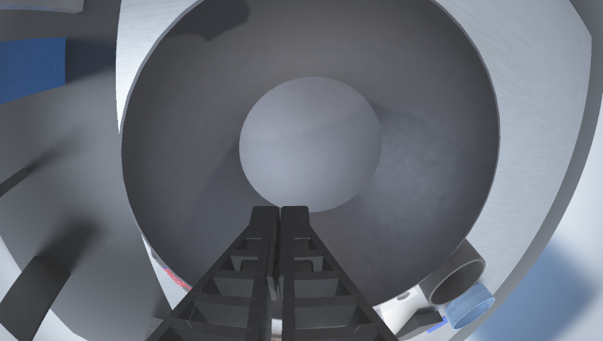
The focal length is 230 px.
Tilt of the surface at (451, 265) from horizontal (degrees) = 90
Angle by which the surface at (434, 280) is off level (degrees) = 90
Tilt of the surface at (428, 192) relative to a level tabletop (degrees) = 56
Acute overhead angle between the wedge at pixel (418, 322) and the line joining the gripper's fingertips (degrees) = 78
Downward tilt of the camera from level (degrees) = 64
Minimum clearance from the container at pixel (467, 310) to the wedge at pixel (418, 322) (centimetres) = 2.2
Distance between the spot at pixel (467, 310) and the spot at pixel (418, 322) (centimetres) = 10.8
